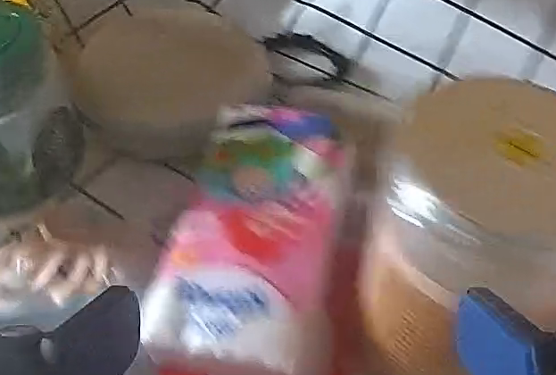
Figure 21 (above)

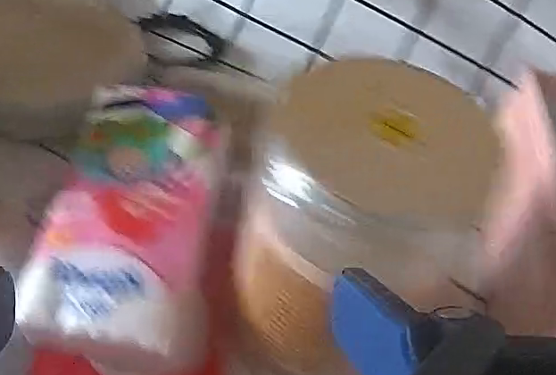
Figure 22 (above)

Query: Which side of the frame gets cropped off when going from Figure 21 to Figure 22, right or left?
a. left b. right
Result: a. left
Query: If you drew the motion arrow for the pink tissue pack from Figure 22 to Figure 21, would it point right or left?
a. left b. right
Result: b. right
